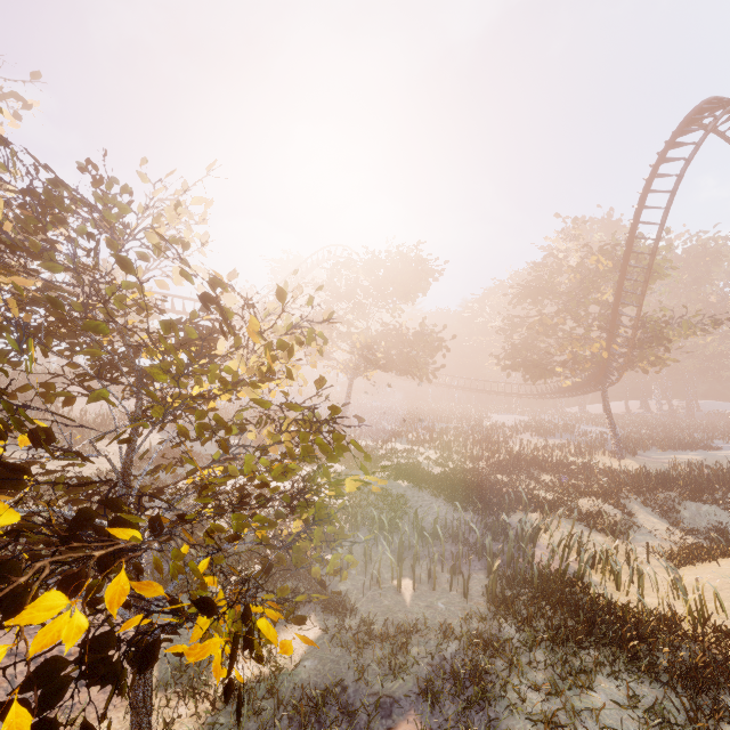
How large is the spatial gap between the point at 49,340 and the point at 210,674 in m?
6.25

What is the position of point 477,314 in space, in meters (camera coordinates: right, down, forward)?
(21.84, -9.86, 70.94)

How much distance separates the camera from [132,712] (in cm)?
382

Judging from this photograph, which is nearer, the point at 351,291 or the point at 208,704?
the point at 208,704

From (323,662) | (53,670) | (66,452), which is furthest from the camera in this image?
(323,662)

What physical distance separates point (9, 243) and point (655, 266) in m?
36.5

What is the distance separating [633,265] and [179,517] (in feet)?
97.0

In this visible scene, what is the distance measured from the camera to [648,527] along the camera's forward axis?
54.6 feet

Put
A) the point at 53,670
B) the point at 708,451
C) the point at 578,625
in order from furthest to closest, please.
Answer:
the point at 708,451, the point at 578,625, the point at 53,670

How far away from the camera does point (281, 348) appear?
3.59 meters

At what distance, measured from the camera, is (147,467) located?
4465mm

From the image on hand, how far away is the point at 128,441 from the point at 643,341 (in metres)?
37.2

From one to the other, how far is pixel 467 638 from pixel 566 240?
37.6 meters

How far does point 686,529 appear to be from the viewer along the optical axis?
1647 centimetres

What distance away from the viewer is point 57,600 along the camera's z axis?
1.87 metres

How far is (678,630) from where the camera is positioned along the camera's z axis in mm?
8180

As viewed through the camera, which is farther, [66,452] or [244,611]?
[66,452]

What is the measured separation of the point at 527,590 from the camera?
9500 millimetres

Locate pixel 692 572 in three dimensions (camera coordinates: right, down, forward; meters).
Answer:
(11.29, 7.13, 12.57)

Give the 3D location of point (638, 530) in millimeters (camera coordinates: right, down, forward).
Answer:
(12244, 7438, 16359)

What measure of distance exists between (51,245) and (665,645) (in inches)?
506

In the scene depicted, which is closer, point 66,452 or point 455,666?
point 66,452

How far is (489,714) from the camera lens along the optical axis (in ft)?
18.5
